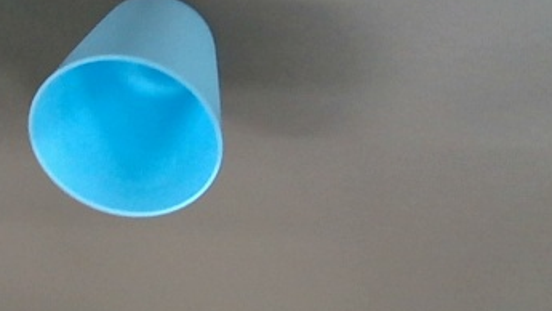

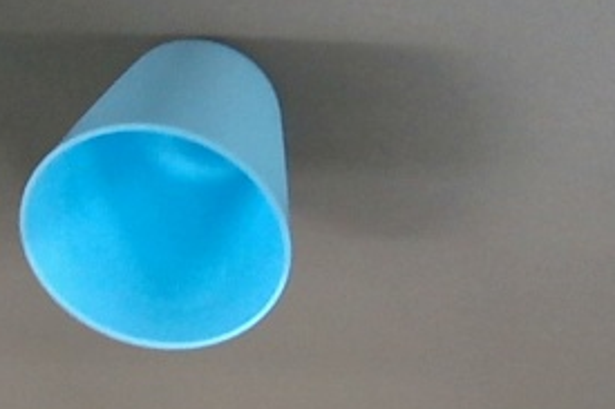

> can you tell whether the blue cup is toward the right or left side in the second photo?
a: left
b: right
a
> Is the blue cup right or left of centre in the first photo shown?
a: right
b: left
b
